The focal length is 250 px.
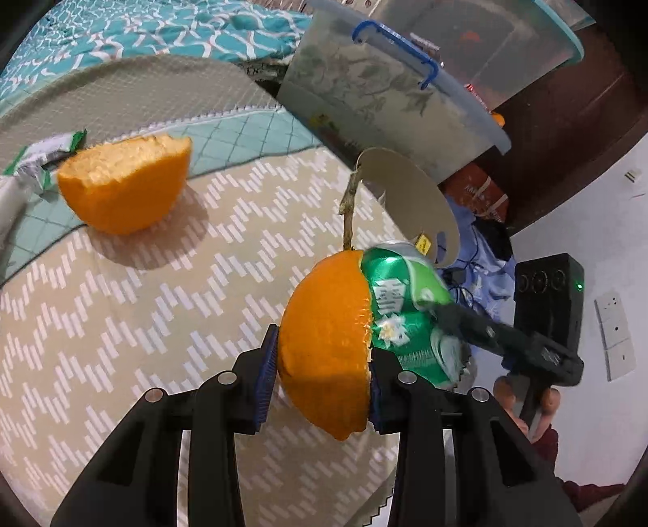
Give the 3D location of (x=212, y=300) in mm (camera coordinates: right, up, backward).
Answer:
(-61, -17, -136)

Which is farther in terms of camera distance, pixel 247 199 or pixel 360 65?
pixel 360 65

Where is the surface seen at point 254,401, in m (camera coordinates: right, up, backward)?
(-0.019, -0.040, -0.068)

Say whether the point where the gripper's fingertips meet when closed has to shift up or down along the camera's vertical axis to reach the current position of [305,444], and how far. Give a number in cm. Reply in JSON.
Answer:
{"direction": "down", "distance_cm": 6.7}

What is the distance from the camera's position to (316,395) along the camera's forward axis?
0.083 m

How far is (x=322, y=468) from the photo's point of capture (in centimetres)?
11.8

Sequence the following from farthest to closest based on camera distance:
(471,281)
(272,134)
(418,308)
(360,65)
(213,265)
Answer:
(471,281) > (360,65) > (272,134) > (213,265) > (418,308)

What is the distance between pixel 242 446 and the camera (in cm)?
10.6

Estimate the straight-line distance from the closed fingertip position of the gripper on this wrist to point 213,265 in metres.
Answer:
0.077

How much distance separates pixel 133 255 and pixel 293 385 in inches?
4.78

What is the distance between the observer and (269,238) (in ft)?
0.569

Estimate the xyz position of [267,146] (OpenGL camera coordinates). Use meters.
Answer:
(-0.050, 0.123, -0.218)

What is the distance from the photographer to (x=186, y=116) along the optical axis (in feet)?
0.628

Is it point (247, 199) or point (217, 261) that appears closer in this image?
point (217, 261)

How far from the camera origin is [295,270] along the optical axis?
6.76 inches

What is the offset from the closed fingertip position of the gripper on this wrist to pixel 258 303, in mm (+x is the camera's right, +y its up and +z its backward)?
(-36, 16, -19)

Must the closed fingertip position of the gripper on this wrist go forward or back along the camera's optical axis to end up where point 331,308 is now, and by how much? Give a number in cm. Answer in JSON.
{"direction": "back", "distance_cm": 3.8}

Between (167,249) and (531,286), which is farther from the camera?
(531,286)

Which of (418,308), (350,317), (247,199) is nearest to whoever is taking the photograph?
(350,317)

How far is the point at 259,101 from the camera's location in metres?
0.254

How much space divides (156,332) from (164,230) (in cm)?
6.6

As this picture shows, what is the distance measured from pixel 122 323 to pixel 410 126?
1.449 ft

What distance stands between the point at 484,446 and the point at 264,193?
20.3cm

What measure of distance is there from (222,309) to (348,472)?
0.135m

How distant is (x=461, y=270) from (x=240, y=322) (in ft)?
2.187

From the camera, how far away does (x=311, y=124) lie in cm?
44.0

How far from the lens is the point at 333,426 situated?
80 millimetres
